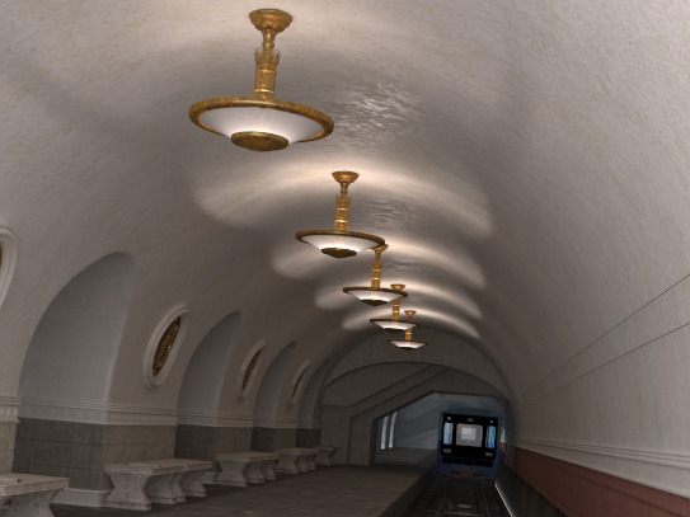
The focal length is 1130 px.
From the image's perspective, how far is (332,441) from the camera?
108 feet

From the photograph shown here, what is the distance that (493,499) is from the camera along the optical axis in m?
39.1

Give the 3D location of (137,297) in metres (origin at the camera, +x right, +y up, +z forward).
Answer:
(-2.45, -0.47, 13.24)

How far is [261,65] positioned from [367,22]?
0.79 meters

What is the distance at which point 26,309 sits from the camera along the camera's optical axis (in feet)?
34.1

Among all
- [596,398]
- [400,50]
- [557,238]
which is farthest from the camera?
[596,398]

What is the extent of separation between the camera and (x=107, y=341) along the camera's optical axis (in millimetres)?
13314

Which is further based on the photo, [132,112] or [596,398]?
[596,398]

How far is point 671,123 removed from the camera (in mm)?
5378

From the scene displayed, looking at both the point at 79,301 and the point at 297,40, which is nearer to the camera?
the point at 297,40

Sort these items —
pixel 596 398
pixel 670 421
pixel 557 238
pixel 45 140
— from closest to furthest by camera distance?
pixel 670 421, pixel 45 140, pixel 557 238, pixel 596 398

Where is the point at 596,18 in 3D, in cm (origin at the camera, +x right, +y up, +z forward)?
(117, 112, 540)

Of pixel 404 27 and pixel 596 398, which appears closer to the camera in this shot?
pixel 404 27

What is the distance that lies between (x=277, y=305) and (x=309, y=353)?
6.73 meters

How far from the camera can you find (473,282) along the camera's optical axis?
59.4ft

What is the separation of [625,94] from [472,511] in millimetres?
29759

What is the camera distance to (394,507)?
19.0m

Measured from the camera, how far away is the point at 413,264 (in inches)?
754

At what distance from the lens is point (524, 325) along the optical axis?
17102 mm

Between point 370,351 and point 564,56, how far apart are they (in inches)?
1013

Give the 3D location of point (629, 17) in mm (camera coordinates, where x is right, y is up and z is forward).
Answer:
(1238, 1049, 5034)

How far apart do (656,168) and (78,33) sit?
12.9 feet

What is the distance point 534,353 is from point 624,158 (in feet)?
38.3
